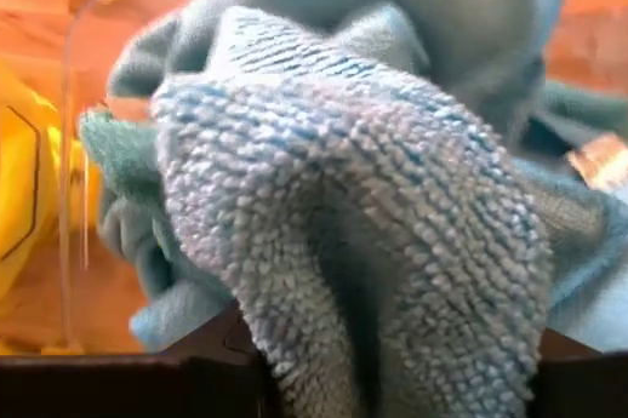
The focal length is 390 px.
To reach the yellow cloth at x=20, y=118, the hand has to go left.
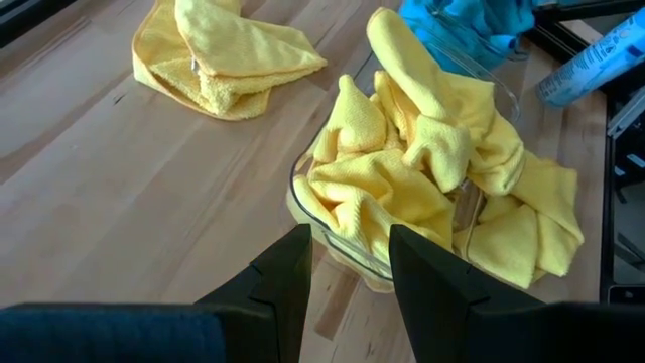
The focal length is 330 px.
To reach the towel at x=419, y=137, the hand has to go right.
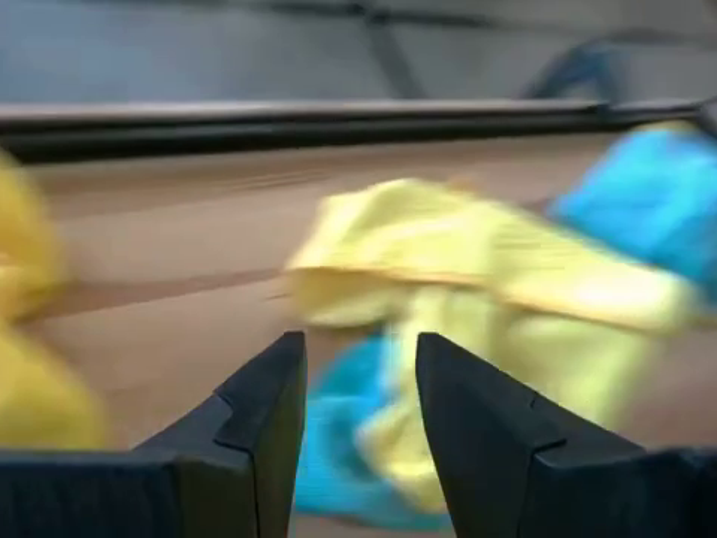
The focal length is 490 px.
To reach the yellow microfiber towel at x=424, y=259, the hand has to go right.
